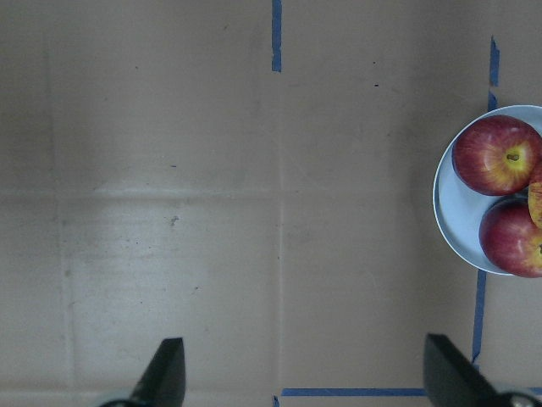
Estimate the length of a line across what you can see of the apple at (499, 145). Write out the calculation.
Real span ≈ 7.6 cm
Opposite edges: (476, 191), (514, 118)
Apparent span = √((514 - 476)² + (191 - 118)²) = 82 px
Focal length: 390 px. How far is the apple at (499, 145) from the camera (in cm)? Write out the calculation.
Depth = focal length · real span / apparent span = 390 · 7.6 / 82 = 36.1 cm
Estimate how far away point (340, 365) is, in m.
0.464
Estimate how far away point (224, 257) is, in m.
0.449
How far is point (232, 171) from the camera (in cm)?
43.8
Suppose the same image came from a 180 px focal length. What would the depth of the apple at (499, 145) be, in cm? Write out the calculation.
Depth = focal length · real span / apparent span = 180 · 7.6 / 82 = 16.7 cm
